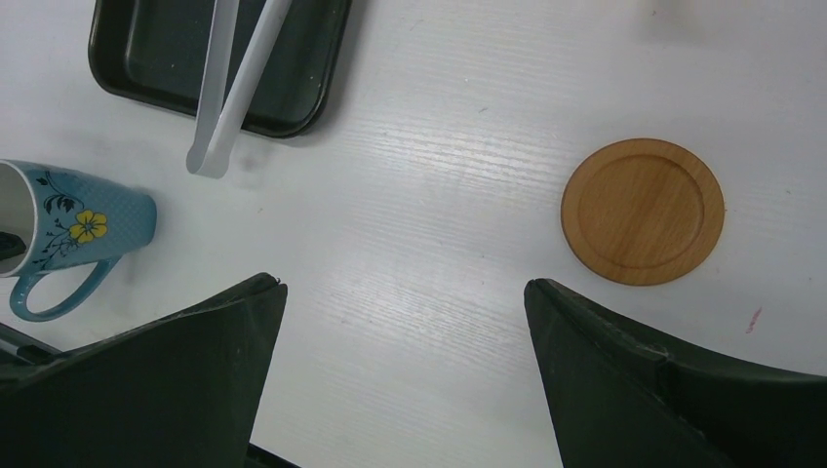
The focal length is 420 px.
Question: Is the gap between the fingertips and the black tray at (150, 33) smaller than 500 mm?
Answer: yes

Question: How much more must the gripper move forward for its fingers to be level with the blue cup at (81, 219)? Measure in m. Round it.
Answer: 0.12

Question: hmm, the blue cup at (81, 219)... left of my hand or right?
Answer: left

